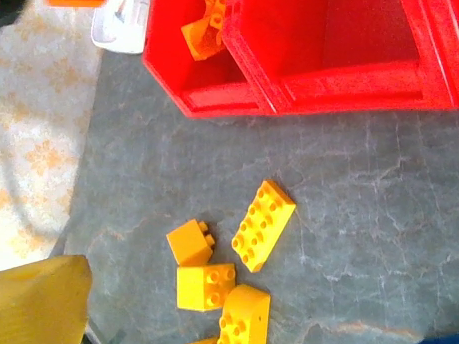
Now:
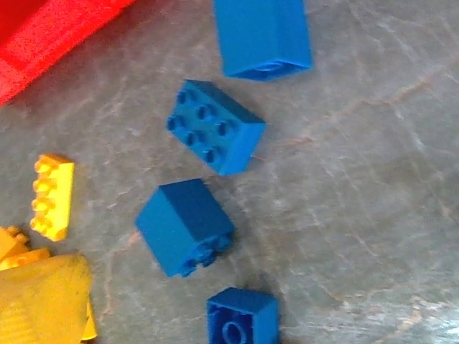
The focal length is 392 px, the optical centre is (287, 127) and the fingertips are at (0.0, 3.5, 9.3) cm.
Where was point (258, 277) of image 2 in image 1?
out of view
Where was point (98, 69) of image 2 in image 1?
[370, 131]
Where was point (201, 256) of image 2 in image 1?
out of view
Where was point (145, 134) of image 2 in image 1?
[410, 234]
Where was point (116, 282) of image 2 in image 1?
out of view
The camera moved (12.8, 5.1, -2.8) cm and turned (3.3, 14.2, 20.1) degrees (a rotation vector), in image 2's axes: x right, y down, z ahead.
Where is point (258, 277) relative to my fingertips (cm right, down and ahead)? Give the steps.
In image 1: out of view, so can't triangulate
Estimated depth ≈ 21.3 cm
Right of the camera = (x - centre x) × depth / focal length = (258 - 287) × 21.3 / 392 = -1.6 cm
Down from the camera = (y - centre y) × depth / focal length = (277 - 127) × 21.3 / 392 = 8.2 cm
From the fingertips = (right, down, depth) - fingertips = (-1.6, 8.2, 21.3) - (0.0, 3.5, 9.3) = (-1.6, 4.7, 12.0) cm
Between the fingers? no
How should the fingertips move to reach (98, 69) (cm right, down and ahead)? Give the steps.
In image 1: (370, 131)
Lens distortion: small
Without the rotation = (370, 131) rotated by (-3.3, -14.2, -20.1) degrees = (274, 141)
Shift in x = 274 - 98 = 176 px
Pixels from centre = 274 - 287 = -13 px
Depth = (focal length × move right - pixels from centre × move ahead) / shift = (392 × 12.8 - (-13) × (-2.8)) / 176 = (5017.6 - 36.4) / 176 = 4981.2 / 176 = 28.3 cm
Right of the camera = (x - centre x) × depth / focal length = (98 - 287) × 28.3 / 392 = -13.6 cm
Down from the camera = (y - centre y) × depth / focal length = (69 - 127) × 28.3 / 392 = -4.2 cm
From the fingertips = (right, down, depth) - fingertips = (-13.6, -4.2, 28.3) - (0.0, 3.5, 9.3) = (-13.6, -7.7, 19.0) cm
Between the fingers? no
